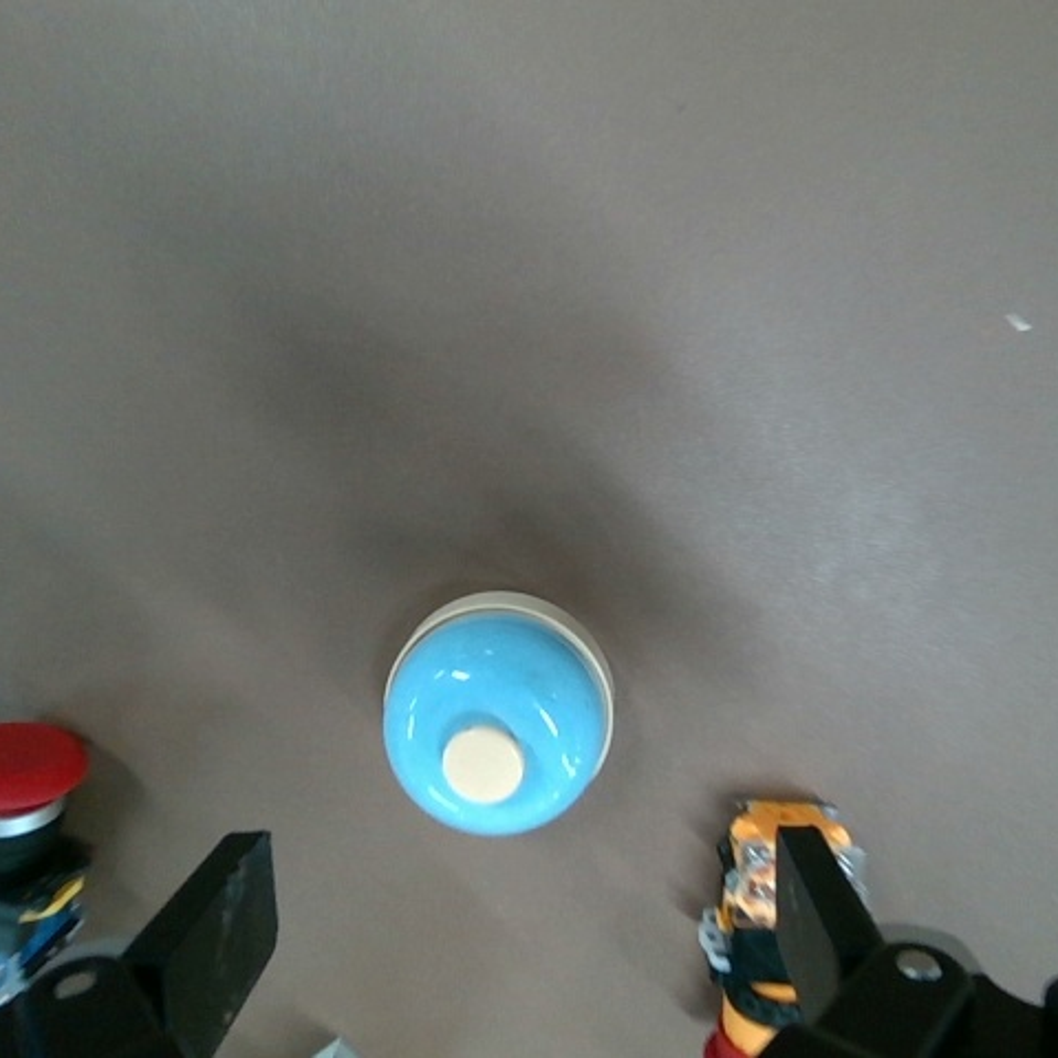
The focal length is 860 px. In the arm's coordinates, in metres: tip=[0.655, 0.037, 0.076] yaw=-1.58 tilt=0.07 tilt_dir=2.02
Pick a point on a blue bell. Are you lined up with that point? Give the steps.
Blue bell: at (499, 710)
Going straight down, the gripper lands at: (545, 752)
Error right in the picture: about -0.011 m
Error up in the picture: about 0.010 m
Picture right, in the arm's axes = (cos(yaw), sin(yaw)) = (cos(-1.58), sin(-1.58)) = (-0.009, -1.000)
Picture up, in the arm's axes = (-sin(yaw), cos(yaw)) = (1.000, -0.009)
Move = error right * picture right + error up * picture up = -0.011 * (-0.009, -1.000) + 0.010 * (1.000, -0.009) = (0.010, 0.011) m
Target = tip + move = (0.655, 0.037) + (0.010, 0.011) = (0.665, 0.048) m
Distance to move = sqrt(0.010^2 + 0.011^2) = 0.015 m
Lined up (within 0.02 m)? 0.015 < 0.02, so yes
